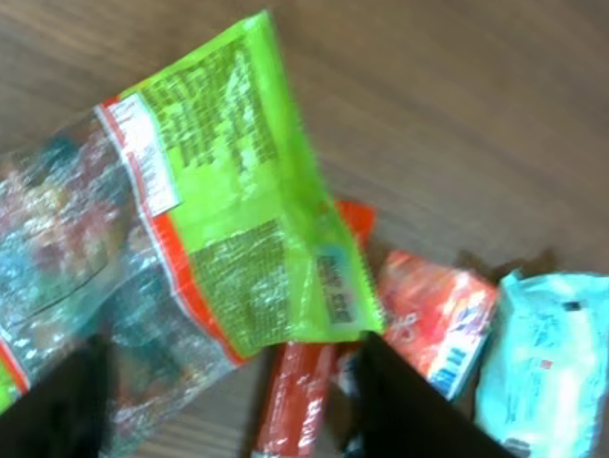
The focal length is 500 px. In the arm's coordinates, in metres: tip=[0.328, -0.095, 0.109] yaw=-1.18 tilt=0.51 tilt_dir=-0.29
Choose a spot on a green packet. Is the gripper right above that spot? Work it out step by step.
Green packet: at (152, 229)
Where the gripper would land: (146, 254)
Error right in the image ≈ 0.002 m
Error up in the image ≈ 0.009 m
Image right, in the arm's axes = (cos(yaw), sin(yaw)) = (cos(-1.18), sin(-1.18)) = (0.381, -0.925)
Image up, in the arm's axes = (-sin(yaw), cos(yaw)) = (0.925, 0.381)
Move = error right · image right + error up · image up = 0.002 · (0.381, -0.925) + 0.009 · (0.925, 0.381) = (0.009, 0.002) m
New position = tip + move = (0.328, -0.095) + (0.009, 0.002) = (0.337, -0.093) m
Length of the move = √(0.009² + 0.002²) = 0.009 m
Lined up (within 0.02 m)? 0.009 < 0.02, so yes
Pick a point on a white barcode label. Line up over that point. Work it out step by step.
White barcode label: at (132, 114)
Where the gripper would land: (146, 254)
Error right in the image ≈ -0.007 m
Error up in the image ≈ 0.052 m
Image right, in the arm's axes = (cos(yaw), sin(yaw)) = (cos(-1.18), sin(-1.18)) = (0.381, -0.925)
Image up, in the arm's axes = (-sin(yaw), cos(yaw)) = (0.925, 0.381)
Move = error right · image right + error up · image up = -0.007 · (0.381, -0.925) + 0.052 · (0.925, 0.381) = (0.045, 0.026) m
New position = tip + move = (0.328, -0.095) + (0.045, 0.026) = (0.373, -0.069) m
Length of the move = √(0.045² + 0.026²) = 0.052 m
Lined up before moving (within 0.02 m)? 0.052 ≥ 0.02, so no
